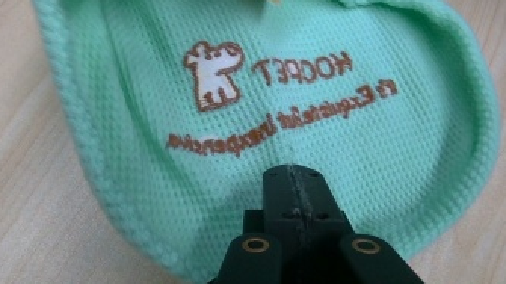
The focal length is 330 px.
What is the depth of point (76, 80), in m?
0.092
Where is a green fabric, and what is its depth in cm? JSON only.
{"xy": [327, 49], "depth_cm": 11.3}
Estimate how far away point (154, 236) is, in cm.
8.8
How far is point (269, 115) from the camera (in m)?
0.099
